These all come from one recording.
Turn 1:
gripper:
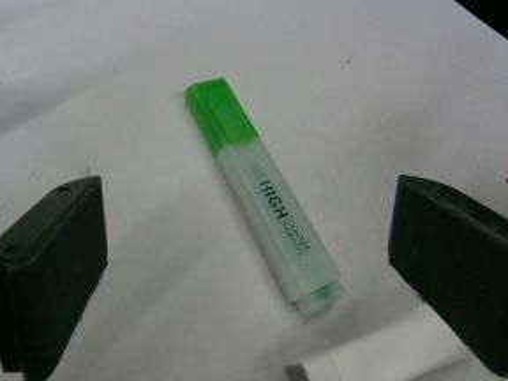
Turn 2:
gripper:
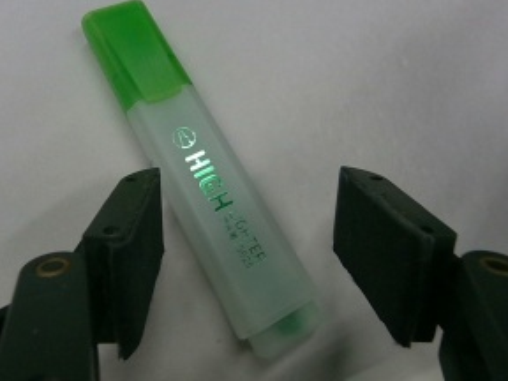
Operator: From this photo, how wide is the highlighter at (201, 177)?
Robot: Approximately 0.9in.
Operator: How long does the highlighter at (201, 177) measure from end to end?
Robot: Around 4.7in, longest side.
